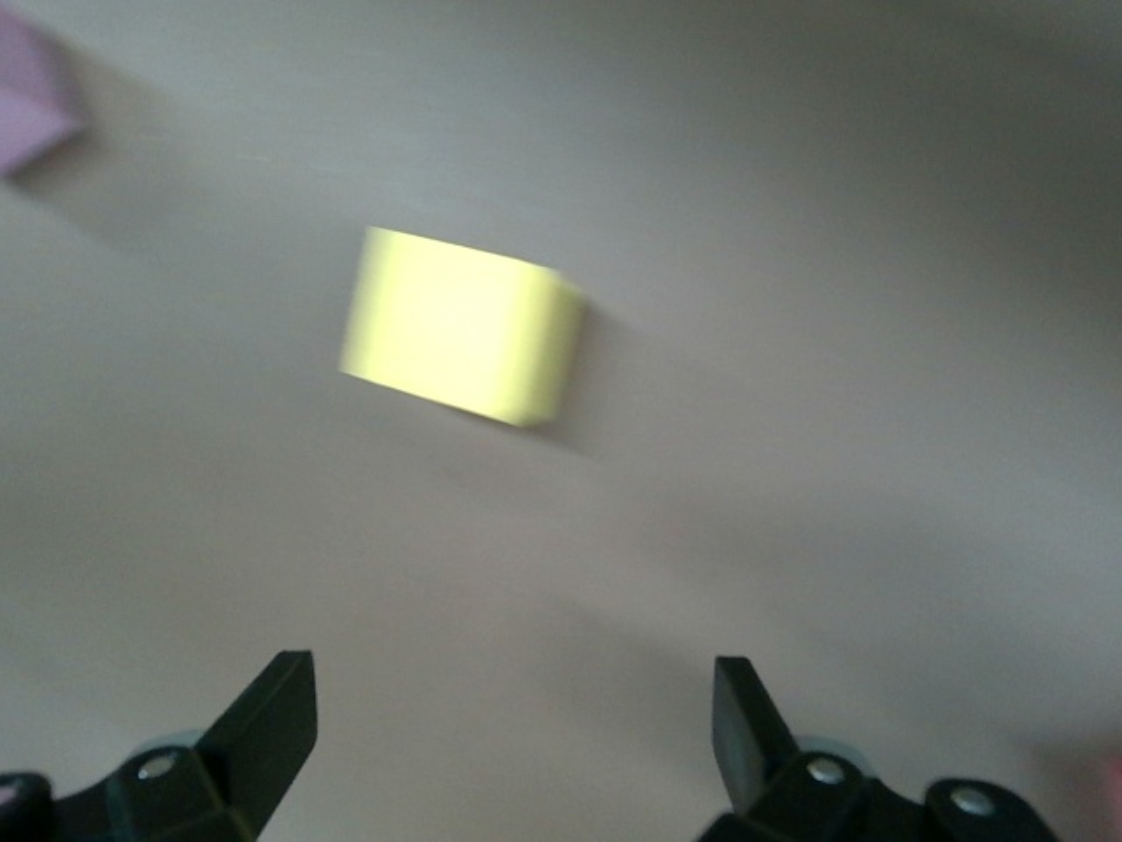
**Question:** Jaw opening for the block @ (465,328)? Roughly is fine.
**Answer:** About 6 cm

**Question:** Can u tell how long the block @ (465,328) is
Roughly is fine.
**Answer:** About 11 cm

**Question:** What's the camera's distance to the block @ (465,328)? Roughly is fine.
**Answer:** About 26 cm

